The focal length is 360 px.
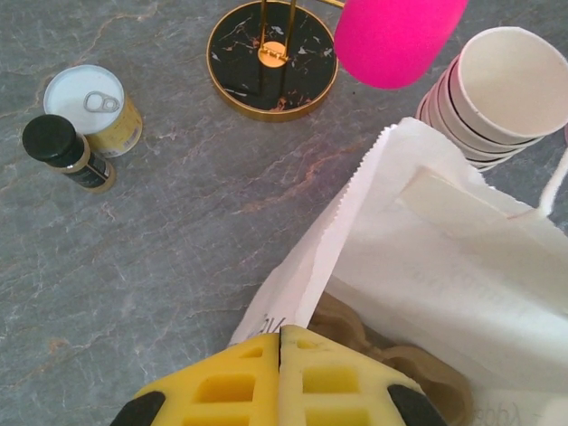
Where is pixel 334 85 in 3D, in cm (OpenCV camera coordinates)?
(6.2, -15.7, 43.9)

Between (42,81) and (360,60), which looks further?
(42,81)

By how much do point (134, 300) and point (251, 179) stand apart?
0.585 ft

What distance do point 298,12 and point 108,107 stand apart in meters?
0.25

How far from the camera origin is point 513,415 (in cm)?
23.0

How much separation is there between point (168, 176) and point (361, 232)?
0.857ft

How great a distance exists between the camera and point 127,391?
343 millimetres

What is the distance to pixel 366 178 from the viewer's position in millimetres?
123

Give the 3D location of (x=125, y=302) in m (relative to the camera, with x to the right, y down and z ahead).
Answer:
(-0.163, 0.092, 0.362)

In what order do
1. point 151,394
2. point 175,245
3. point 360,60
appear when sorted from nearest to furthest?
1. point 151,394
2. point 360,60
3. point 175,245

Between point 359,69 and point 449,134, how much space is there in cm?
8.6

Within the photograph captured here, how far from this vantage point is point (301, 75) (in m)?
0.42

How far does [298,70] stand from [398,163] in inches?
12.02

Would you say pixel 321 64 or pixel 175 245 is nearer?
pixel 175 245

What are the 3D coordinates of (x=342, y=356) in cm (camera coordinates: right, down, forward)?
(1.2, 3.0, 7.3)

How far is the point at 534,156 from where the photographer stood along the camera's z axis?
43.9 centimetres

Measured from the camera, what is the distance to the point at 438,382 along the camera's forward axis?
25.7 cm

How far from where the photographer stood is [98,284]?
1.192 ft

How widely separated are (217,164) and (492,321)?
0.991 feet

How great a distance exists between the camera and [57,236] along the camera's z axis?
1.216 feet

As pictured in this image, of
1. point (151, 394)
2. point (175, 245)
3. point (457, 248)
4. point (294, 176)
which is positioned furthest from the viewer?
point (294, 176)

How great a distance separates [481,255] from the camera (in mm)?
180

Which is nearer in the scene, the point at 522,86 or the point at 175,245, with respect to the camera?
the point at 522,86
